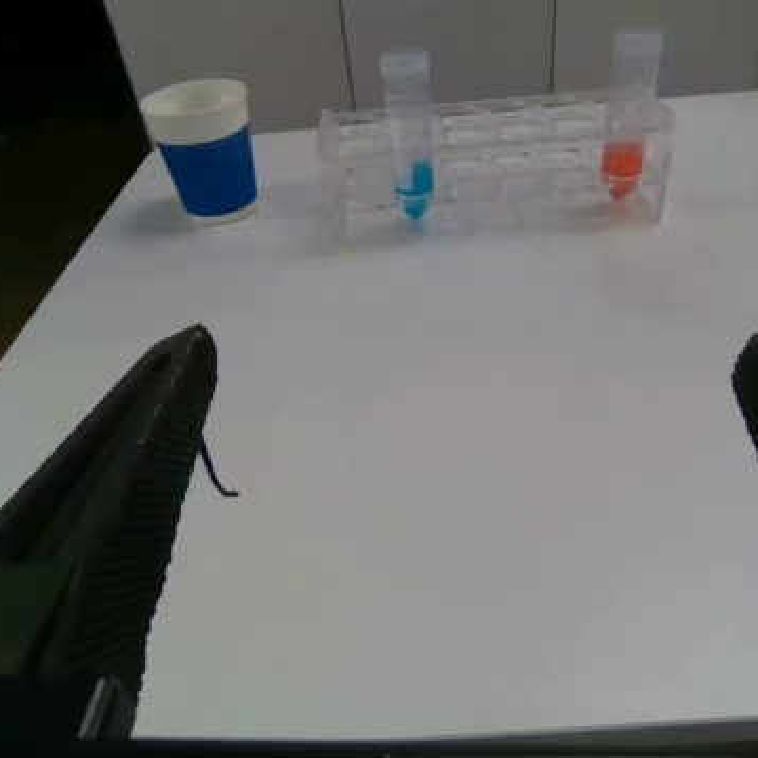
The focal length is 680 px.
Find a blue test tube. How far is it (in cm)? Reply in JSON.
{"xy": [403, 62], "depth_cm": 43.6}
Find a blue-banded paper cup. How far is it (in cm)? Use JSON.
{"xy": [196, 114], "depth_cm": 47.4}
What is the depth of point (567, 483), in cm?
31.4
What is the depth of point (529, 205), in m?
0.488
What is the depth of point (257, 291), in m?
0.459
